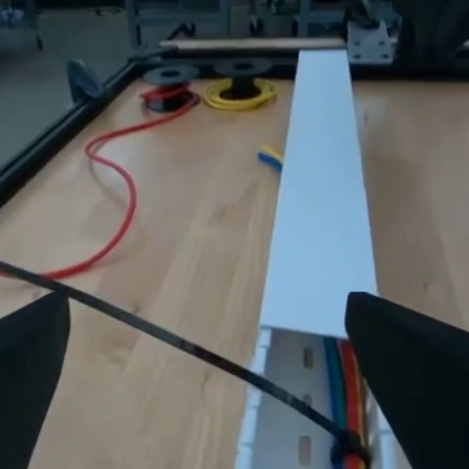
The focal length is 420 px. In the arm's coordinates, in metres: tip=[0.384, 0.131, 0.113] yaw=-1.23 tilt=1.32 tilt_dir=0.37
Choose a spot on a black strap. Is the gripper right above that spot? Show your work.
Black strap: pixel (348, 442)
Where the gripper would land: below the picture
Offset right in the picture ≈ 0.052 m
Offset up in the picture ≈ 0.016 m
Picture right, in the arm's axes = (cos(yaw), sin(yaw)) = (cos(-1.23), sin(-1.23)) = (0.334, -0.942)
Picture up, in the arm's axes = (-sin(yaw), cos(yaw)) = (0.942, 0.334)
Move = offset right × picture right + offset up × picture up = 0.052 × (0.334, -0.942) + 0.016 × (0.942, 0.334) = (0.032, -0.044) m
New position = tip + move = (0.384, 0.131) + (0.032, -0.044) = (0.416, 0.087) m
Distance to move = √(0.032² + (-0.044)²) = 0.054 m
Lined up (within 0.02 m)? 0.054 ≥ 0.02, so no
